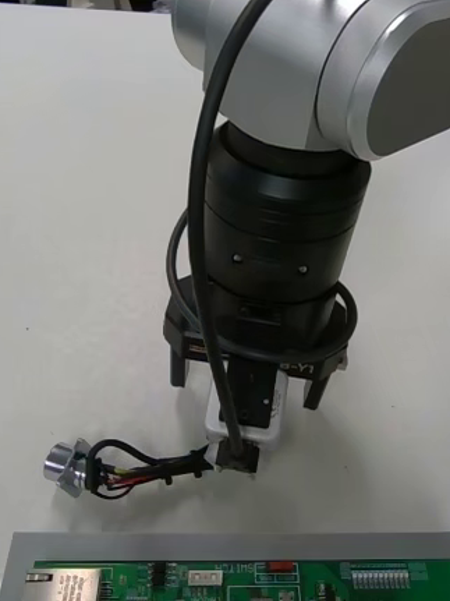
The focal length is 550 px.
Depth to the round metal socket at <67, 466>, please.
353mm
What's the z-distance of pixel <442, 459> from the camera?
401mm
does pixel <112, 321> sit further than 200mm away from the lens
yes
